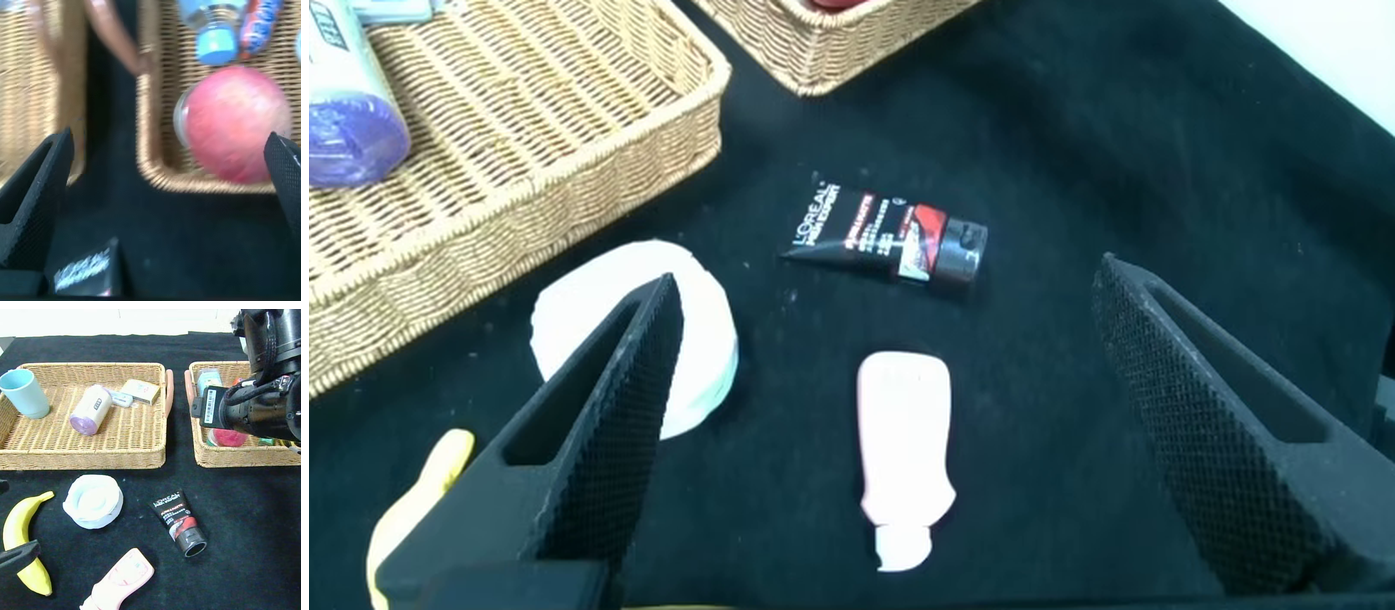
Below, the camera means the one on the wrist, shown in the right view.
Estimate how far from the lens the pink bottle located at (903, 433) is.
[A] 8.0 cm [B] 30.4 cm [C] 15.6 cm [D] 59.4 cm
B
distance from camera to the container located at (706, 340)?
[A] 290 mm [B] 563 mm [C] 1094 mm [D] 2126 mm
A
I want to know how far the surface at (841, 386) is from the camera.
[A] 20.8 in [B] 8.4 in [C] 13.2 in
C
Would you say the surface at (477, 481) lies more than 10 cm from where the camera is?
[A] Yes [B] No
B
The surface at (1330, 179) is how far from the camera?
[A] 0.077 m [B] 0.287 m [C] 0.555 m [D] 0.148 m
C
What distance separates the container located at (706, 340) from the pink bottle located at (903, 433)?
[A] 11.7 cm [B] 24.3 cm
A
